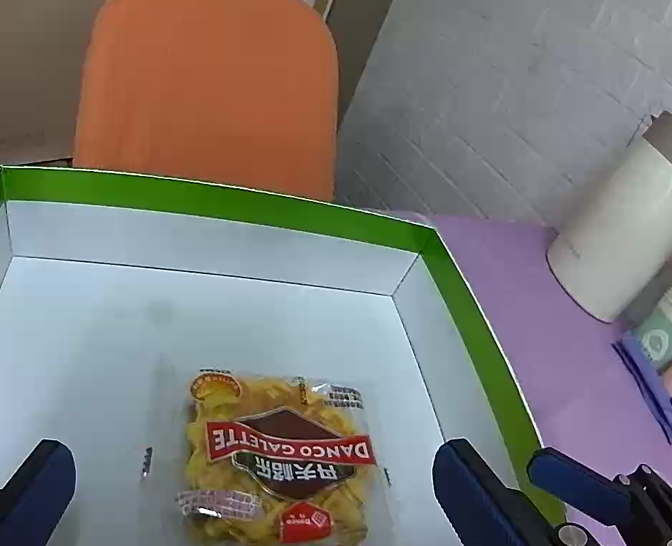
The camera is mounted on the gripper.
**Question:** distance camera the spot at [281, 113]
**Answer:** Approx. 58.6 cm.

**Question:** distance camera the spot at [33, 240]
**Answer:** Approx. 22.3 cm.

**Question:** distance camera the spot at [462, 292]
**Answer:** Approx. 26.8 cm.

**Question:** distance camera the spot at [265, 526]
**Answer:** Approx. 14.9 cm.

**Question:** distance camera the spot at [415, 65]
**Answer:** Approx. 84.9 cm.

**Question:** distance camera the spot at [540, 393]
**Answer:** Approx. 33.4 cm.

